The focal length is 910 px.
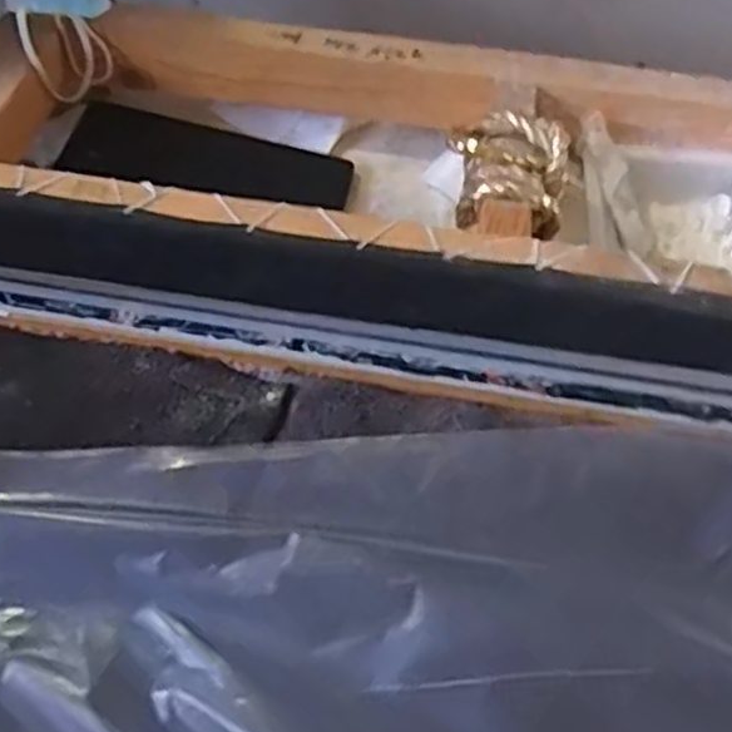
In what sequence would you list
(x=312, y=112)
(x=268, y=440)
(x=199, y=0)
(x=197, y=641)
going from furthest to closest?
1. (x=199, y=0)
2. (x=312, y=112)
3. (x=268, y=440)
4. (x=197, y=641)

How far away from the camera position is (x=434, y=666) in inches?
15.21

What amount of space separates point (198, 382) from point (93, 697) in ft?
0.469

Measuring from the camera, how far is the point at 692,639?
387mm

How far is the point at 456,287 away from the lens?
1.327 feet

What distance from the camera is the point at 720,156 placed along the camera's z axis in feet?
1.604

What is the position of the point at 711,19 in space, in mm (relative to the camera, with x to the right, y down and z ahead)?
(240, -241, 615)

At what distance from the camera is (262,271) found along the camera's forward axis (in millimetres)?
408

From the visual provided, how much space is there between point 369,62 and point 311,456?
0.222 metres

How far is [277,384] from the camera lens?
45.4 cm

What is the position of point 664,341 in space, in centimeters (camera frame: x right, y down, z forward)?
(13.3, -1.2, 41.2)

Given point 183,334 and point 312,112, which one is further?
point 312,112

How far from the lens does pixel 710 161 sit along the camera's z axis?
0.492 metres

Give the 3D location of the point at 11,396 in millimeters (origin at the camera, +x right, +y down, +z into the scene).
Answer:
(-173, 14, 443)

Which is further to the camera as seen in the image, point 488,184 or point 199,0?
point 199,0

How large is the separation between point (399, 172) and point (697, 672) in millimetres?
294

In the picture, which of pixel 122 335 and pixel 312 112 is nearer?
pixel 122 335

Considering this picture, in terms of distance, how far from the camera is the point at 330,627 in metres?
0.386

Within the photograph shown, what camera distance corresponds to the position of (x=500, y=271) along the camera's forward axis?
395mm

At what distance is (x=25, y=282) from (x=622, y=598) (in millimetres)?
311

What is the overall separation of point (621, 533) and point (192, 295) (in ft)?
0.723

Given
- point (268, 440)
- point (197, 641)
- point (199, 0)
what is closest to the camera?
point (197, 641)

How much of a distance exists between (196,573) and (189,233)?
0.145m
